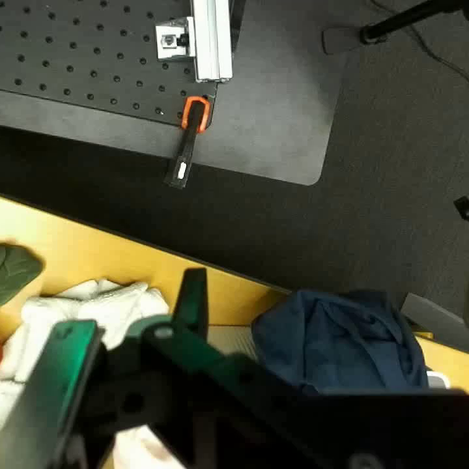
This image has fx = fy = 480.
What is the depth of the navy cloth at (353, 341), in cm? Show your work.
Real size ≈ 19.1 cm
Edges: (255, 343), (416, 340)
Size in the image = √((416 - 255)² + (343 - 340)²) = 161 px
Distance = focal length · real size / size in the image = 480 · 19.1 / 161 = 56.9 cm
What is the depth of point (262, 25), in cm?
55.0
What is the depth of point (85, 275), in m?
0.66
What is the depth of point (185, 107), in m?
0.53
